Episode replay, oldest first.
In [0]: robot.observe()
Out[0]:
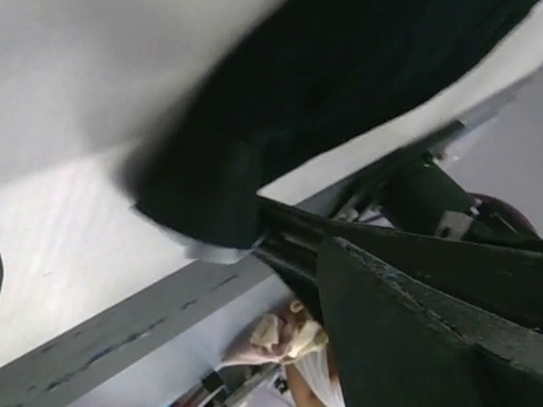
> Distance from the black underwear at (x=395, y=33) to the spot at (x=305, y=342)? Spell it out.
Sixty centimetres.
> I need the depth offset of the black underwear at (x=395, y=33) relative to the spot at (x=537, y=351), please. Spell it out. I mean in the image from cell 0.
Eleven centimetres.
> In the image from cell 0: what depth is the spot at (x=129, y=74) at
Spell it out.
Thirteen centimetres.
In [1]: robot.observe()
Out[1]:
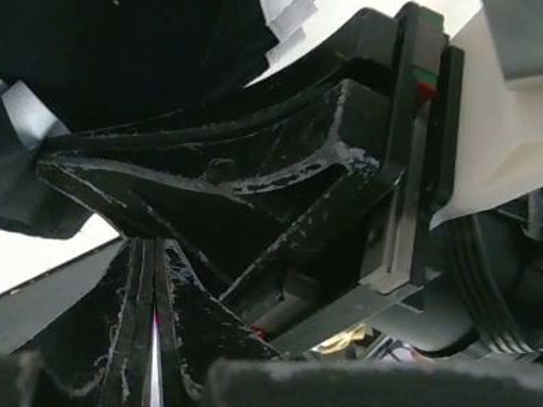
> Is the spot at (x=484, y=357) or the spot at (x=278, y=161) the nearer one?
The spot at (x=278, y=161).
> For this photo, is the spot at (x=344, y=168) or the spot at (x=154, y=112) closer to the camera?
The spot at (x=344, y=168).
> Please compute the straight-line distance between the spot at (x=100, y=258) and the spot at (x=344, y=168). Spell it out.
Twenty-two centimetres.
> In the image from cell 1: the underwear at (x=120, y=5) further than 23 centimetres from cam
No.
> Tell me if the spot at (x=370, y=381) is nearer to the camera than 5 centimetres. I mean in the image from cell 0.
No.
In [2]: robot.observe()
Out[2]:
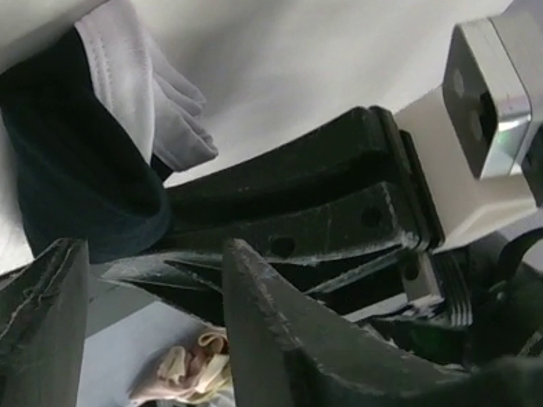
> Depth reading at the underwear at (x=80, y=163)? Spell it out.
Seventeen centimetres.
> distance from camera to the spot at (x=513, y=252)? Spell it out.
Thirty centimetres.
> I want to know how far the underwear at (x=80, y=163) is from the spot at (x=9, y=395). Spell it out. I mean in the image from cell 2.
Eleven centimetres.
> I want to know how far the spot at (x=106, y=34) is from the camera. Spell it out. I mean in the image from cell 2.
Sixteen centimetres.
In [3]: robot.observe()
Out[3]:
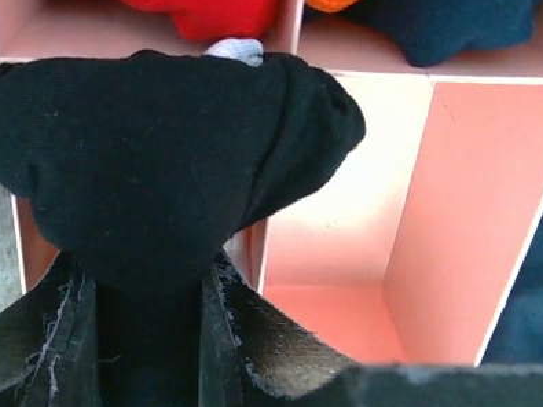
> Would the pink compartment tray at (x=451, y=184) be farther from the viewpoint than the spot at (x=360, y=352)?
No.
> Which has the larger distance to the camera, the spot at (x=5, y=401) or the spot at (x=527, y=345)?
The spot at (x=527, y=345).
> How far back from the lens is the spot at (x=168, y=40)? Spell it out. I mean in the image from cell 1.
Twenty centimetres.
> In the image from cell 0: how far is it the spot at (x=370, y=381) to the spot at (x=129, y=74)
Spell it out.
Eight centimetres.
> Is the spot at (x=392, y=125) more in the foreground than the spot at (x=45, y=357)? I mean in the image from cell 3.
No.
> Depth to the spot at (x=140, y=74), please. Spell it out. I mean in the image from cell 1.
Twenty-one centimetres.
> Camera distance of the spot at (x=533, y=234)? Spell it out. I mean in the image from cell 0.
Fifty-one centimetres.
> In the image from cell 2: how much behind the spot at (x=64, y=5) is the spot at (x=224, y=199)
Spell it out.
Eight centimetres.
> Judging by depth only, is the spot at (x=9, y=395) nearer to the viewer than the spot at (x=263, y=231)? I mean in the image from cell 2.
Yes.
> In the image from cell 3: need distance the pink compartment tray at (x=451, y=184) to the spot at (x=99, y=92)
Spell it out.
Twelve centimetres.
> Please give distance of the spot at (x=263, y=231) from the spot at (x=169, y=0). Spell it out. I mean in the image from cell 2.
Nine centimetres.
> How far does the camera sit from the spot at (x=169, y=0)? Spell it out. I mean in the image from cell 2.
Eighteen centimetres.
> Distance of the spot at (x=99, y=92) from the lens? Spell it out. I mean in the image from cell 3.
Nine centimetres.
